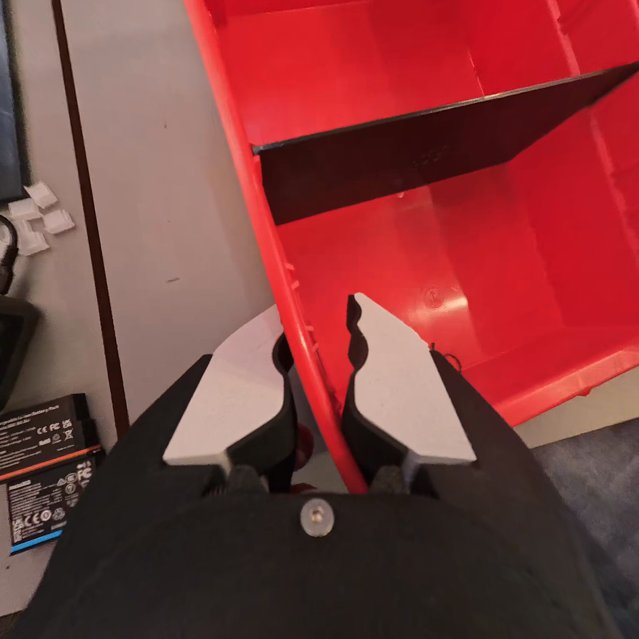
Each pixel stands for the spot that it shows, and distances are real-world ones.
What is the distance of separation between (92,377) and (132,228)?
103 mm

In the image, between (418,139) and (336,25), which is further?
(336,25)

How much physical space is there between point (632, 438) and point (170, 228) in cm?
41.2

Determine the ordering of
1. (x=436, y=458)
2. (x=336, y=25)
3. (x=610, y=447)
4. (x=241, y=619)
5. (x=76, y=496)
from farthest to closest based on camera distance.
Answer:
(x=610, y=447)
(x=336, y=25)
(x=76, y=496)
(x=436, y=458)
(x=241, y=619)

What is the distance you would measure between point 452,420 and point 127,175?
240 millimetres

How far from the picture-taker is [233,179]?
0.200 m

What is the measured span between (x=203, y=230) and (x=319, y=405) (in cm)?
16.0

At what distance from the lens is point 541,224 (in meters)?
0.198

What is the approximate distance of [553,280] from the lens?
0.202 meters

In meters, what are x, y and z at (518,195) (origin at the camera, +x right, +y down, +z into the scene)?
(0.145, -0.090, 0.205)

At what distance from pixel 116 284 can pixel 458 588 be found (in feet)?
0.716

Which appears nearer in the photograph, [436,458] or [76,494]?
[436,458]

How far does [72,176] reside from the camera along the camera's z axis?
0.201m

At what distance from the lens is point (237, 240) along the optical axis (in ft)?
0.640

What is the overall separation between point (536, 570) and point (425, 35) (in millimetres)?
289

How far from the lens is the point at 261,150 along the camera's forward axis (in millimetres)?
101

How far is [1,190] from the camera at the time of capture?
0.617 feet

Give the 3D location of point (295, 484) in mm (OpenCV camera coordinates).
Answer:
(-15, 106, 178)

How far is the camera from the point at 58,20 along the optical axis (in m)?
0.215

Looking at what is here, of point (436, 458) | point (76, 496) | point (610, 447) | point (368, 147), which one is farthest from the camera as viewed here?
point (610, 447)

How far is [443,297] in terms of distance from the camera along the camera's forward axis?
7.58 inches

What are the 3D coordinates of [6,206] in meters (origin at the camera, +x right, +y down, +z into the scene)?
(-0.215, -0.077, 0.192)

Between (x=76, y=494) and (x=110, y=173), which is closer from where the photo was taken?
(x=76, y=494)
